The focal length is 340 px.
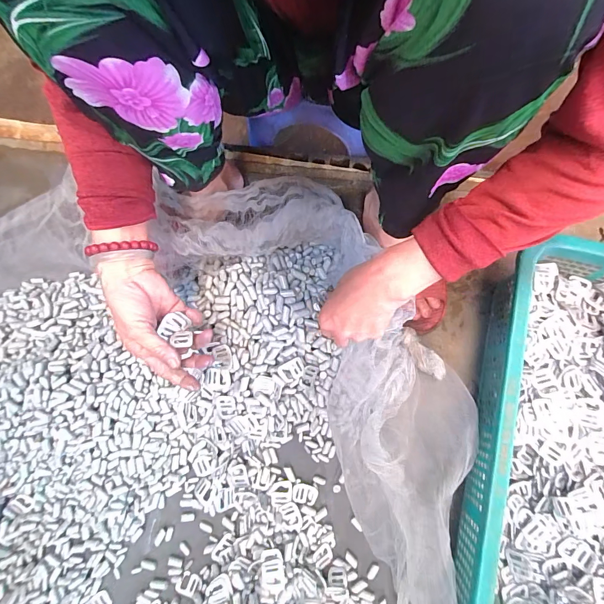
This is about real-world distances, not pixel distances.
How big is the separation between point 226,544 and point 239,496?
5.9 cm

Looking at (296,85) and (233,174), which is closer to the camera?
(296,85)

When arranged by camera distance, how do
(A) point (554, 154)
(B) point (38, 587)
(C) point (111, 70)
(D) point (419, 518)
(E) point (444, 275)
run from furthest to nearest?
1. (B) point (38, 587)
2. (D) point (419, 518)
3. (E) point (444, 275)
4. (A) point (554, 154)
5. (C) point (111, 70)

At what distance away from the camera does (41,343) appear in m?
0.47

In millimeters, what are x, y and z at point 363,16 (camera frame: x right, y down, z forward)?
(33, -152, 182)

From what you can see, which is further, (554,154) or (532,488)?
(532,488)

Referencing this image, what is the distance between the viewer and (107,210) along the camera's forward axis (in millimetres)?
338

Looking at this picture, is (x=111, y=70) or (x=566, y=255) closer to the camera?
(x=111, y=70)

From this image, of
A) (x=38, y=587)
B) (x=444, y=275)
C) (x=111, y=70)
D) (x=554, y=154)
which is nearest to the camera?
(x=111, y=70)

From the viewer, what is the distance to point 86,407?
433 mm

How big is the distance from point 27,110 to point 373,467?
108.2 cm

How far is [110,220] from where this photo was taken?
1.126 ft

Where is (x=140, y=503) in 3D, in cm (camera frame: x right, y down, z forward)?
(-21.6, 27.0, 45.6)

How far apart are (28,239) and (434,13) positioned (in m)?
0.59

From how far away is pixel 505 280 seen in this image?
478mm

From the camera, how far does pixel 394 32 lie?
0.543 ft

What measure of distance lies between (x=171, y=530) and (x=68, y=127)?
490 millimetres

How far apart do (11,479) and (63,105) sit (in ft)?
1.56

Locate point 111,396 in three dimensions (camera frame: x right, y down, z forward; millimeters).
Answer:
(-250, 123, 447)

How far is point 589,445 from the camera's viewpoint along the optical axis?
387 millimetres

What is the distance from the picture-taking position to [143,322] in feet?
1.13

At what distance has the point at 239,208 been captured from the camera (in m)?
0.46

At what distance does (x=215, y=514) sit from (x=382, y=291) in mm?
373
